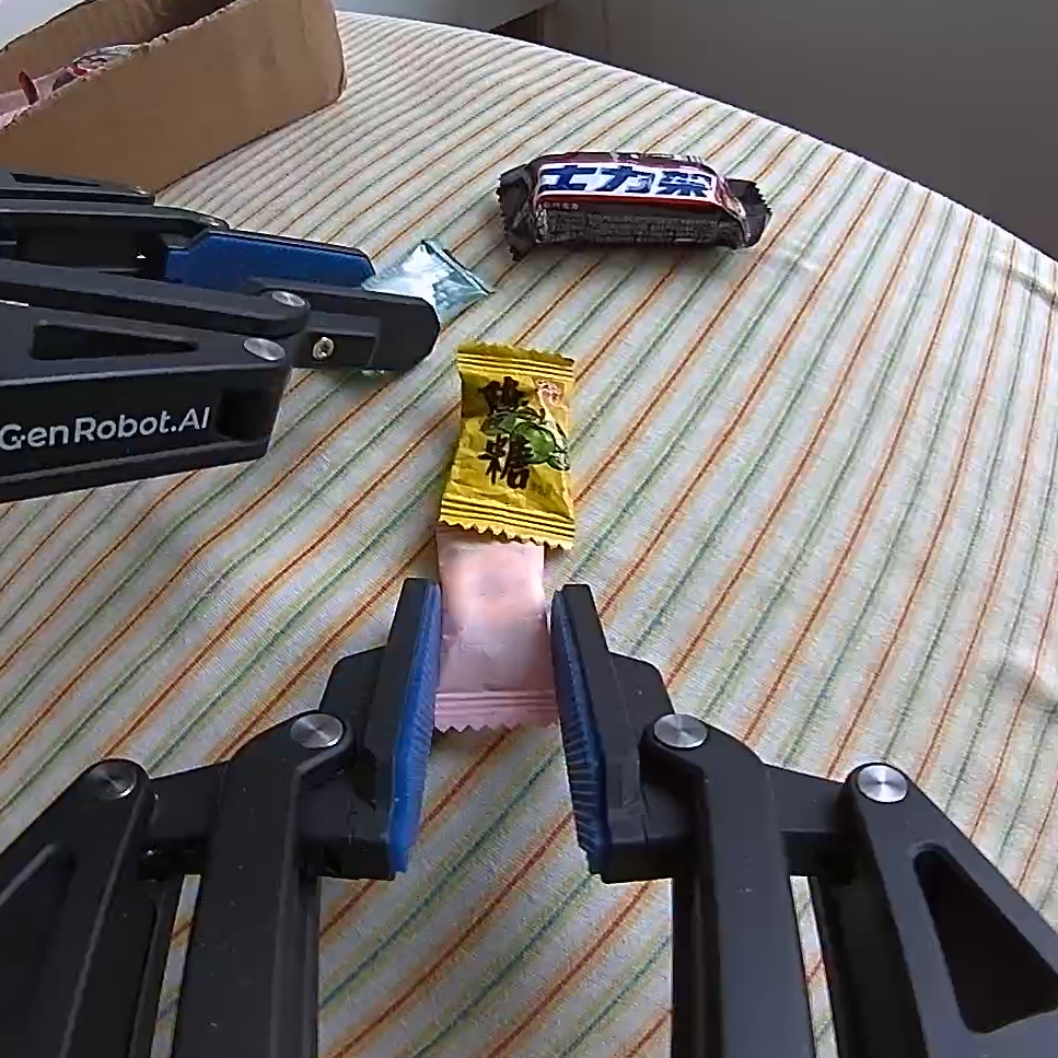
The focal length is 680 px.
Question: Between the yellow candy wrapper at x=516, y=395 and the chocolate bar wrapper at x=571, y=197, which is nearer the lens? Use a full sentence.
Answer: In the comparison between the chocolate bar wrapper at x=571, y=197 and the yellow candy wrapper at x=516, y=395, the closer to the camera is the yellow candy wrapper.

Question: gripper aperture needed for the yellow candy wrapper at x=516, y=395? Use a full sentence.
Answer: Width-wise, the yellow candy wrapper at x=516, y=395 comes in at 0.023 meters.

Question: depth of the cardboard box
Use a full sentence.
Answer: Judging by eye, the cardboard box is 0.215 meters from the camera.

